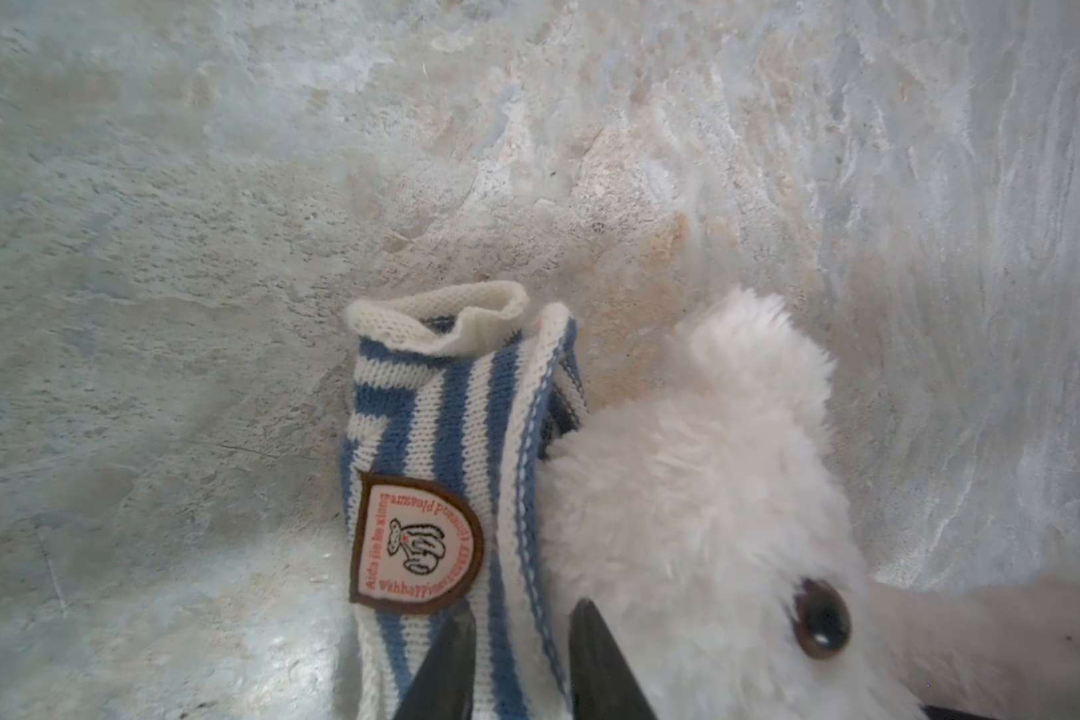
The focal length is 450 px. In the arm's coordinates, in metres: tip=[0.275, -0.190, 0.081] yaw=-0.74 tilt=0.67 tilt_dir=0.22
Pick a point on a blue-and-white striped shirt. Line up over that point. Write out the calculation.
Blue-and-white striped shirt: at (450, 428)
Where the gripper would land: (431, 533)
Gap right in the picture ≈ -0.007 m, ignoring height (the point only appears right of the landing spot because of the viewpoint)
Gap up in the picture ≈ 0.038 m
Picture right, in the arm's axes = (cos(yaw), sin(yaw)) = (cos(-0.74), sin(-0.74)) = (0.738, -0.674)
Picture up, in the arm's axes = (-sin(yaw), cos(yaw)) = (0.674, 0.738)
Move = gap right × picture right + gap up × picture up = -0.007 × (0.738, -0.674) + 0.038 × (0.674, 0.738) = (0.020, 0.033) m
New position = tip + move = (0.275, -0.190) + (0.020, 0.033) = (0.295, -0.157) m
Length of the move = √(0.020² + 0.033²) = 0.039 m
Lined up before moving (within 0.02 m)? 0.039 ≥ 0.02, so no
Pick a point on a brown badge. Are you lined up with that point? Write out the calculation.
Brown badge: at (415, 545)
Where the gripper would land: (431, 533)
Gap right in the picture ≈ -0.017 m
Gap up in the picture ≈ 0.011 m, ignoring height (the point only appears below the landing spot because of the viewpoint)
Picture right, in the arm's axes = (cos(yaw), sin(yaw)) = (cos(-0.74), sin(-0.74)) = (0.738, -0.674)
Picture up, in the arm's axes = (-sin(yaw), cos(yaw)) = (0.674, 0.738)
Move = gap right × picture right + gap up × picture up = -0.017 × (0.738, -0.674) + 0.011 × (0.674, 0.738) = (-0.005, 0.020) m
New position = tip + move = (0.275, -0.190) + (-0.005, 0.020) = (0.270, -0.170) m
Length of the move = √((-0.005)² + 0.020²) = 0.021 m
Lined up (within 0.02 m)? 0.021 ≥ 0.02, so no
